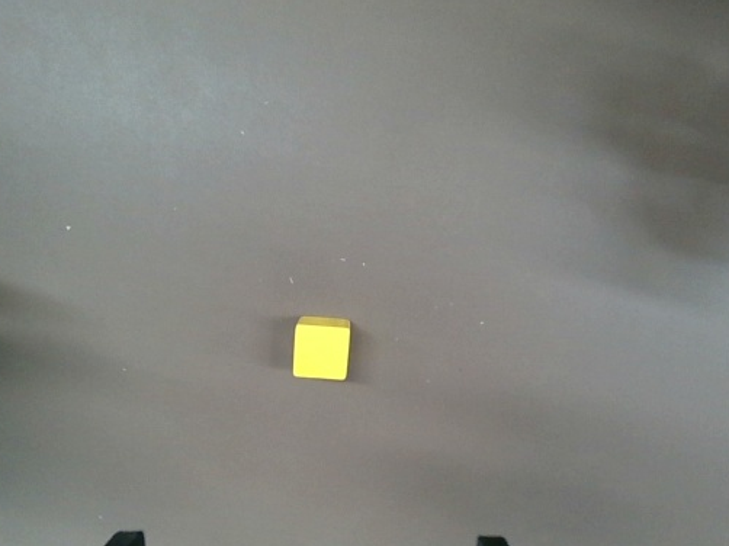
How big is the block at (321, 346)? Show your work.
Physical size ~ 5.8 cm
Endpoints: (318, 379), (324, 317)
Size in pixels = sqrt((324 - 318)**2 + (379 - 317)**2) = 62 px
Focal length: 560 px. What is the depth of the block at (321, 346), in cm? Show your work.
Depth = focal length * physical size / size in pixels = 560 * 5.8 / 62 = 52.4 cm
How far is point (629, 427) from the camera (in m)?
0.587
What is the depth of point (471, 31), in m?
0.503
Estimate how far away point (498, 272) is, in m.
0.551
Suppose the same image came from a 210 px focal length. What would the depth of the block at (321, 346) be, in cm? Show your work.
Depth = focal length * physical size / size in pixels = 210 * 5.8 / 62 = 19.6 cm
